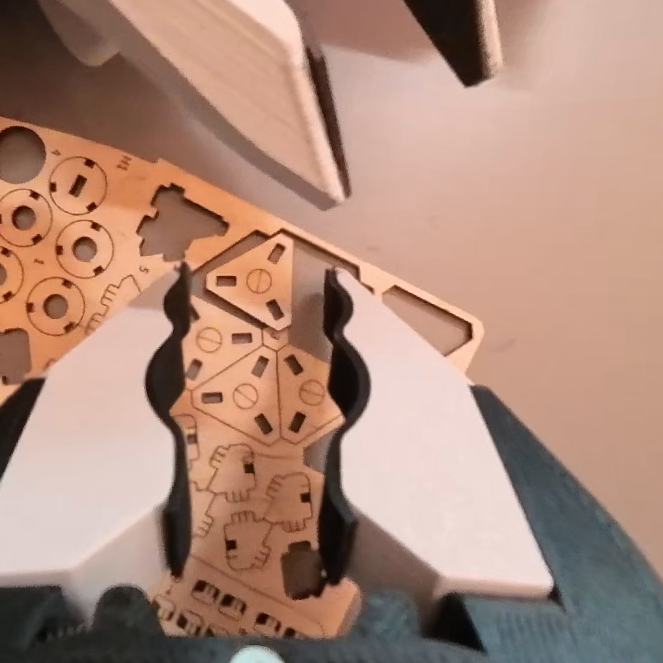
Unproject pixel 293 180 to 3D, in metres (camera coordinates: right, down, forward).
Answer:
(-0.007, -0.024, 0.080)

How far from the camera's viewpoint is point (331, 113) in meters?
0.075

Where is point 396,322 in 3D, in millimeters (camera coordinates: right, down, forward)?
(12, -3, 112)

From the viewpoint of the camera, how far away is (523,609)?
0.065m

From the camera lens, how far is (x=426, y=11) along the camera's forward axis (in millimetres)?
91

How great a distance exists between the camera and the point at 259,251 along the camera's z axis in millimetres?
160

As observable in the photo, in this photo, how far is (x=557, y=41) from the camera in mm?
174

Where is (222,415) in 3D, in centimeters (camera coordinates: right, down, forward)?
(-3.5, 2.5, 15.8)

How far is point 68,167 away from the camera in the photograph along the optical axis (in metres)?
0.151

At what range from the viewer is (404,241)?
6.56 inches

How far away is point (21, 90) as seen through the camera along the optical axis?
150 mm

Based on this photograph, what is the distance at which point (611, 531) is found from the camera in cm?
7.5
